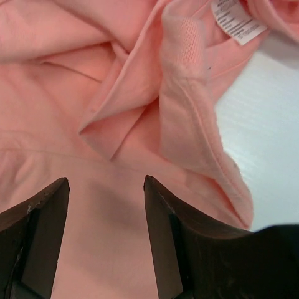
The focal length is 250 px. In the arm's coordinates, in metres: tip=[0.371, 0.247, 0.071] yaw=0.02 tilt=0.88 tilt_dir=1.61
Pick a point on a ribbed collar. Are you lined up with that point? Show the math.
Ribbed collar: at (190, 45)
Where the gripper would land if it went straight down: (109, 176)
Offset right in the image ≈ 0.043 m
Offset up in the image ≈ 0.069 m
Image right, in the arm's axes = (cos(yaw), sin(yaw)) = (cos(0.02), sin(0.02)) = (1.000, 0.020)
Image up, in the arm's axes = (-sin(yaw), cos(yaw)) = (-0.020, 1.000)
Move = offset right × image right + offset up × image up = 0.043 × (1.000, 0.020) + 0.069 × (-0.020, 1.000) = (0.042, 0.070) m
Target = tip + move = (0.371, 0.247) + (0.042, 0.070) = (0.413, 0.317) m
Length of the move = √(0.042² + 0.070²) = 0.082 m
Lined up (within 0.02 m)? 0.082 ≥ 0.02, so no
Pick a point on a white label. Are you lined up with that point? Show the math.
White label: at (237, 21)
Where the gripper would land if it went straight down: (109, 176)
Offset right in the image ≈ 0.093 m
Offset up in the image ≈ 0.110 m
Image right, in the arm's axes = (cos(yaw), sin(yaw)) = (cos(0.02), sin(0.02)) = (1.000, 0.020)
Image up, in the arm's axes = (-sin(yaw), cos(yaw)) = (-0.020, 1.000)
Move = offset right × image right + offset up × image up = 0.093 × (1.000, 0.020) + 0.110 × (-0.020, 1.000) = (0.091, 0.112) m
Target = tip + move = (0.371, 0.247) + (0.091, 0.112) = (0.462, 0.359) m
Length of the move = √(0.091² + 0.112²) = 0.144 m
Lined up (within 0.02 m)? 0.144 ≥ 0.02, so no
